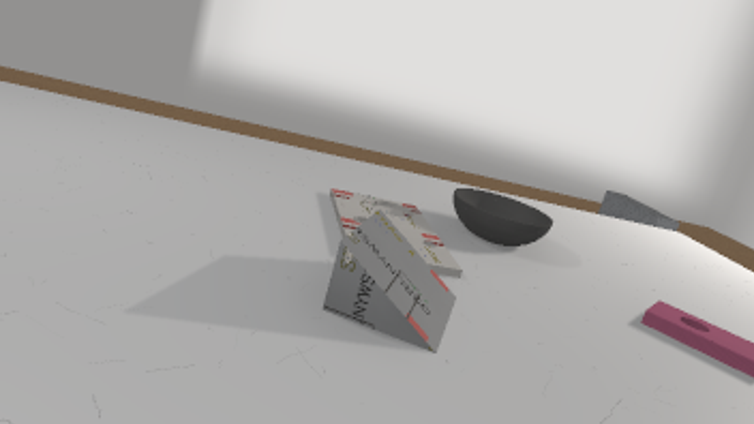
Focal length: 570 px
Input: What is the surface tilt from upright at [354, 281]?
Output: 1 deg
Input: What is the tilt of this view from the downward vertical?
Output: 74 deg
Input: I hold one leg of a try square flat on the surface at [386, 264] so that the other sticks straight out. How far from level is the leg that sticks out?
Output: 58 deg
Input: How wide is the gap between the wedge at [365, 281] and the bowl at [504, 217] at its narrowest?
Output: 16.5 cm
